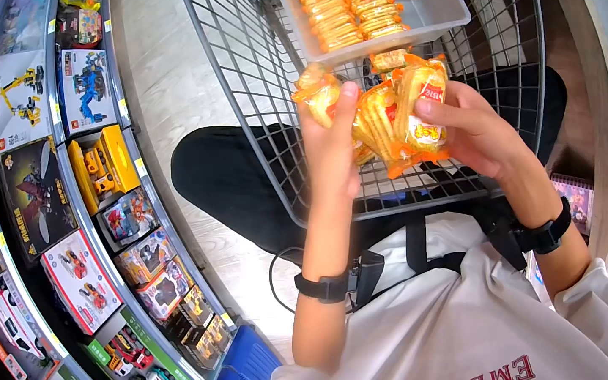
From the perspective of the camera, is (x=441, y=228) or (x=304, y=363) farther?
(x=441, y=228)

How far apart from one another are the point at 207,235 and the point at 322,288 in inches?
45.07

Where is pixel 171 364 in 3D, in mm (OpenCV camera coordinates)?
(-614, 736, 843)

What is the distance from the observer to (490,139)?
0.183 m

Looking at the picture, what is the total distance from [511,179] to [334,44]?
0.412 meters

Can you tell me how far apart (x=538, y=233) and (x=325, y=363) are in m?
0.314

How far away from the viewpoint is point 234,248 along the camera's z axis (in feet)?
4.158

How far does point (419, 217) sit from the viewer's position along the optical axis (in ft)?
1.256

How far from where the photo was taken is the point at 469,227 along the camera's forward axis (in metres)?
0.352

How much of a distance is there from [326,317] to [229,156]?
0.262m

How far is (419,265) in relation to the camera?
1.105 feet

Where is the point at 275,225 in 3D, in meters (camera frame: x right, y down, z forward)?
(-0.045, 0.054, 0.404)

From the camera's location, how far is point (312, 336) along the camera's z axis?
0.961ft

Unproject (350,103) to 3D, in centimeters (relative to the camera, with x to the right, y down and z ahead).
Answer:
(4.4, -8.5, 24.2)

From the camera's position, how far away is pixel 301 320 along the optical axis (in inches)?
11.75

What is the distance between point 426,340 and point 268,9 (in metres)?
0.700

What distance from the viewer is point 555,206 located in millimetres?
178

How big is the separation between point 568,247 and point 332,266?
0.283 meters

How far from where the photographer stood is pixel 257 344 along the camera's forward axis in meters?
1.349
